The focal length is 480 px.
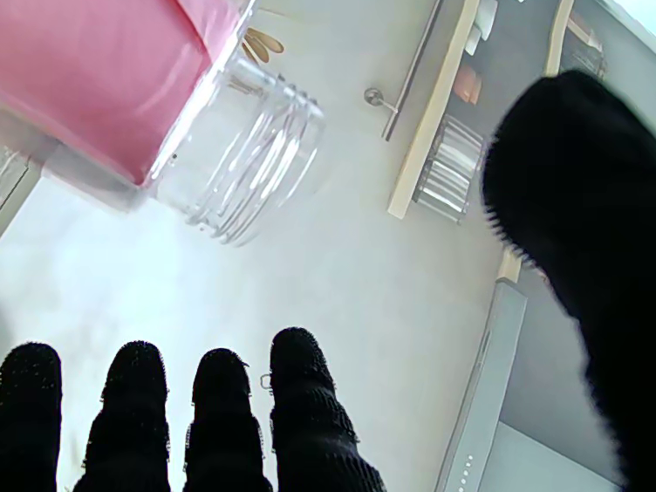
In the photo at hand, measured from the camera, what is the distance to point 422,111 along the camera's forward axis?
2.487 feet

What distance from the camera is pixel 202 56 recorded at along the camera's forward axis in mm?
99

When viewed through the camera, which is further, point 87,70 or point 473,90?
point 473,90

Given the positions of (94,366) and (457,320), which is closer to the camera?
(94,366)

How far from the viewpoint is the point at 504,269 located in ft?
2.509

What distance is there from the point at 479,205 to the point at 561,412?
0.321 meters

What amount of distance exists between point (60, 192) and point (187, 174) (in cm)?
48.7

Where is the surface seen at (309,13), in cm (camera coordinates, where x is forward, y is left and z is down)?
(71.3, 3.1, -34.2)

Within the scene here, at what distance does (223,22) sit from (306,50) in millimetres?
640

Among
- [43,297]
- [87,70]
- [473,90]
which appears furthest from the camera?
[473,90]

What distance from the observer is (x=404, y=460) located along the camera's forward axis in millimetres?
633

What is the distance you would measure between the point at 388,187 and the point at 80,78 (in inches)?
24.84

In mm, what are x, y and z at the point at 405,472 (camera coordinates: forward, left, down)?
(630, -94, 287)

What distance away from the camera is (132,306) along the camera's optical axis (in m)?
0.522

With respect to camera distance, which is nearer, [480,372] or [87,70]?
[87,70]

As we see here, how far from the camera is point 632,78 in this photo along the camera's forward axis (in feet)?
3.233

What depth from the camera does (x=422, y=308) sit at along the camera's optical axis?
68.9cm

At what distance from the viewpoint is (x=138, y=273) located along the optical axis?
1.748 feet

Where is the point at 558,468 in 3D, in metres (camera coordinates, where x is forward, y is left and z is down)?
(0.738, -0.316, 0.314)

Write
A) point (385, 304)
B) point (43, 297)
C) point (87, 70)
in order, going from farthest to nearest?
1. point (385, 304)
2. point (43, 297)
3. point (87, 70)

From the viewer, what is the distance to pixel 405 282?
2.252ft

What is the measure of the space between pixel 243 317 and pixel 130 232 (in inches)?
6.79

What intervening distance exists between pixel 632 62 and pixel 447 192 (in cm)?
52.0
